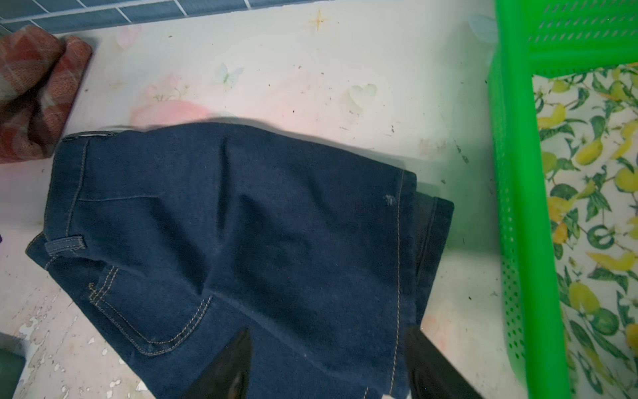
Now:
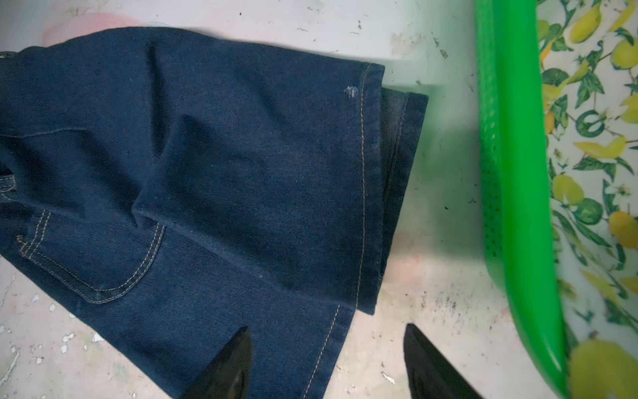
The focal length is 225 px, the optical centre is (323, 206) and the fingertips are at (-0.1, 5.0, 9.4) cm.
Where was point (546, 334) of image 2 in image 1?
out of view
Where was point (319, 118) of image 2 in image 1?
[359, 213]
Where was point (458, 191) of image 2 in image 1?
[480, 283]
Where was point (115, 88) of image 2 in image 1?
[189, 169]
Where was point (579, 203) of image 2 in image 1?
[595, 312]
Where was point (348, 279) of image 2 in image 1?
[383, 368]
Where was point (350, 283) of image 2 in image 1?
[385, 372]
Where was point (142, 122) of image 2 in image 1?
[210, 201]
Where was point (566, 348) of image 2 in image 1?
out of view
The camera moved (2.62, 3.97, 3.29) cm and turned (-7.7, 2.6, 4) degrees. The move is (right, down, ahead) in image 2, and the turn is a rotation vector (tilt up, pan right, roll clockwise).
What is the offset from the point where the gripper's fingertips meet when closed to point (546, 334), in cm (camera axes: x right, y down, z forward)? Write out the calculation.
In image 1: out of view, so can't triangulate
Depth by eye ≈ 8.6 cm
Right of the camera ≈ 8.6 cm
Down from the camera ≈ 4.6 cm
Offset = (right, down, depth) - fingertips = (8.6, 4.6, 8.6) - (-0.1, 5.0, 9.4) = (8.7, -0.4, -0.8) cm
Is that point where the fingertips would close? no
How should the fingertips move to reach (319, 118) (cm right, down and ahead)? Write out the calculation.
In image 1: (359, 213)
Lens distortion: small, but non-square pixels can throw off triangulation
Depth by eye ≈ 17.6 cm
Right of the camera ≈ -0.3 cm
Down from the camera ≈ -6.5 cm
Offset = (right, down, depth) - fingertips = (-0.3, -6.5, 17.6) - (-0.1, 5.0, 9.4) = (-0.2, -11.5, 8.2) cm
Is that point where the fingertips would close? no
